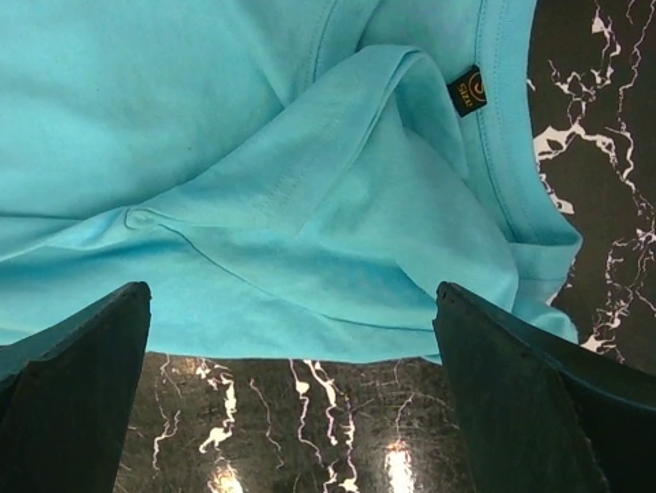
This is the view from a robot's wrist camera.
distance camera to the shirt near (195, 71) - 231 millimeters
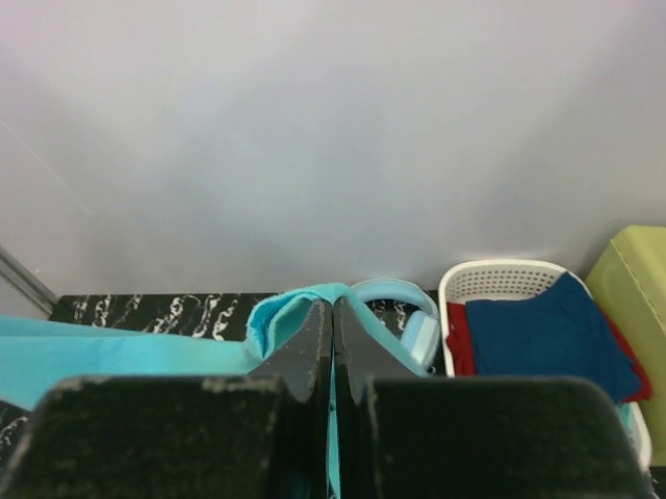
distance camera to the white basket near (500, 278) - 729 millimeters
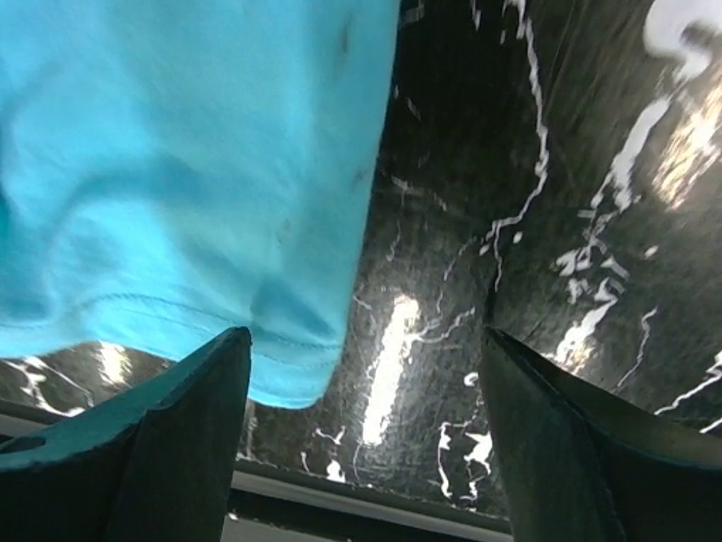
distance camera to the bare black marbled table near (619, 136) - 116 millimeters
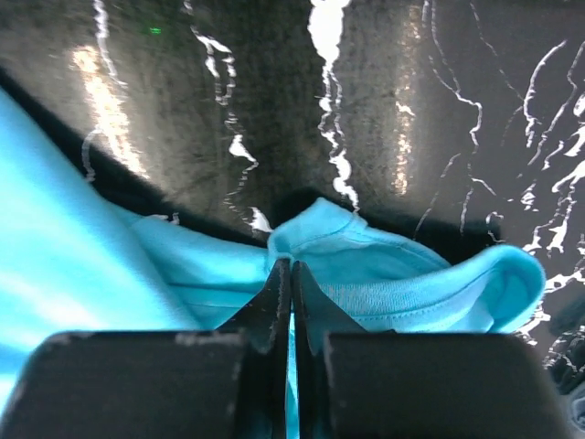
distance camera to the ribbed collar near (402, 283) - 148 millimeters
